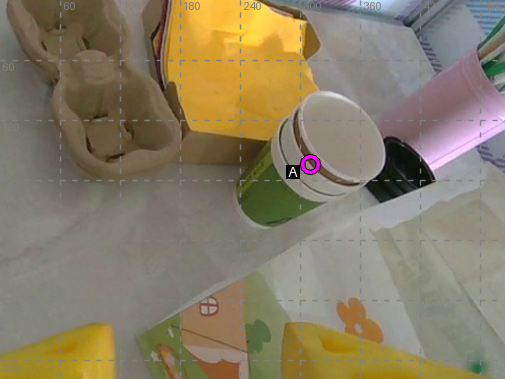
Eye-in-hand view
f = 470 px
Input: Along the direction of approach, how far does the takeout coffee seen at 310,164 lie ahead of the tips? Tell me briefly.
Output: About 0.272 metres along the axis.
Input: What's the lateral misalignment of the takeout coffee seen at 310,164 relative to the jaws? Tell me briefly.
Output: Best guess: 0.094 metres to the right.
